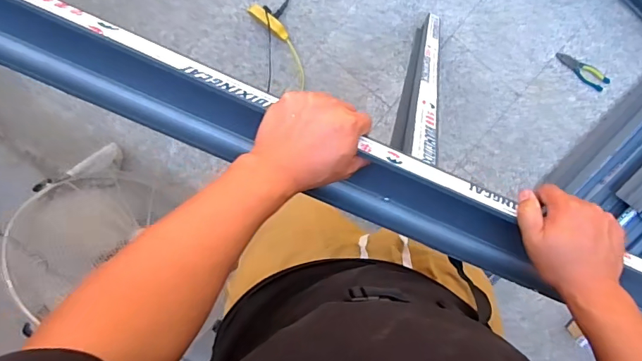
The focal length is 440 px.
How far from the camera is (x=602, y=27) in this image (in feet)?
4.19

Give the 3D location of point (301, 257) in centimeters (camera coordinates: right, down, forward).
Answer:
(-2.3, 11.1, 65.3)

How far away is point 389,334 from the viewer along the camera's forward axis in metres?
0.34

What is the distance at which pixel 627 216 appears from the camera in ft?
4.39

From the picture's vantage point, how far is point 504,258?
530 millimetres

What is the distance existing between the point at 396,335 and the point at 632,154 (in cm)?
137.4

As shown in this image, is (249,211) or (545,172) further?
(545,172)

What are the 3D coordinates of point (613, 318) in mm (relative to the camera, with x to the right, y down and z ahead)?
(295, 139, 415)

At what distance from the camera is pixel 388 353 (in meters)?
0.33

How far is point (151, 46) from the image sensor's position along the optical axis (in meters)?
0.53

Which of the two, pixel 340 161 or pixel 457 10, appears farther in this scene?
pixel 457 10

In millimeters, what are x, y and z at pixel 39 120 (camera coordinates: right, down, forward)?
(-866, -193, 1511)

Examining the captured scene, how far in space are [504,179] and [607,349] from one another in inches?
41.45

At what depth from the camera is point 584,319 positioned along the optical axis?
442 mm

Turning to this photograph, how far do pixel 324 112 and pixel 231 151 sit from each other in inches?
5.01

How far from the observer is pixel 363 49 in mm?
1376

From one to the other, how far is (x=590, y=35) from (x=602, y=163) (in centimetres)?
42.0

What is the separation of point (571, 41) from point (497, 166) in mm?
466

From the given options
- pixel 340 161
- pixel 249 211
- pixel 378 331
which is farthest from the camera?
pixel 340 161

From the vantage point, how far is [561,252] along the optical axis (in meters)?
0.45

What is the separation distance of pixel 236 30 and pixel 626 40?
1.24 meters

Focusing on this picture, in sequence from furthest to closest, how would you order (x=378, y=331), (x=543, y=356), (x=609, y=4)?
(x=543, y=356) → (x=609, y=4) → (x=378, y=331)

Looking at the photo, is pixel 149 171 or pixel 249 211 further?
pixel 149 171
